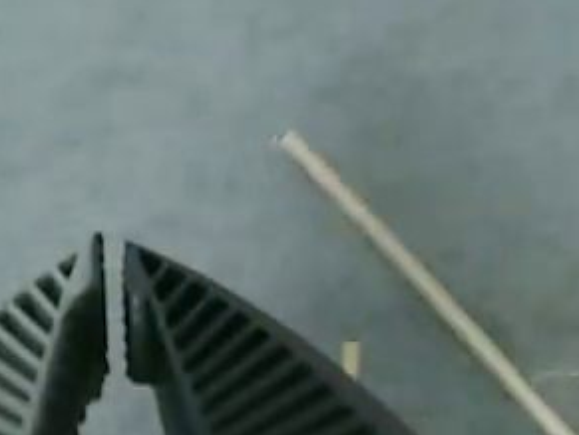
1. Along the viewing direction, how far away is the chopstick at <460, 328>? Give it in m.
0.367
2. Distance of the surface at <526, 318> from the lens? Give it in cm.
37.1
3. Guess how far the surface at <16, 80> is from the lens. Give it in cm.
37.8
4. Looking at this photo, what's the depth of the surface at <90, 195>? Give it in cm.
36.6
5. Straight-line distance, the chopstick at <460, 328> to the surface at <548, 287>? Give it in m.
0.040
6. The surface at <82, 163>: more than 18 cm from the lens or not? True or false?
true
